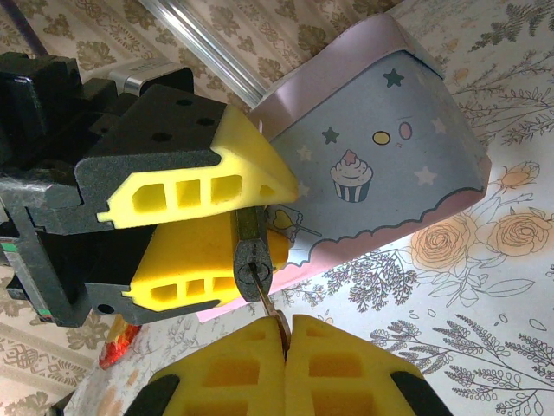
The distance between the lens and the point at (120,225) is 103mm.
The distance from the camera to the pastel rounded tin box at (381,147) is 122mm.
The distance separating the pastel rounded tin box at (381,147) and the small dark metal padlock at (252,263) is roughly 61mm.
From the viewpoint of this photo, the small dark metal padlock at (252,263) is 114mm away.
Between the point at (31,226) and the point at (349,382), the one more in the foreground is the point at (349,382).
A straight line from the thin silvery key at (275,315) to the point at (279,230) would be 61mm long.
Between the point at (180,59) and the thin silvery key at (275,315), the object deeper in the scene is the point at (180,59).
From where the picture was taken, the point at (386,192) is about 126mm away.
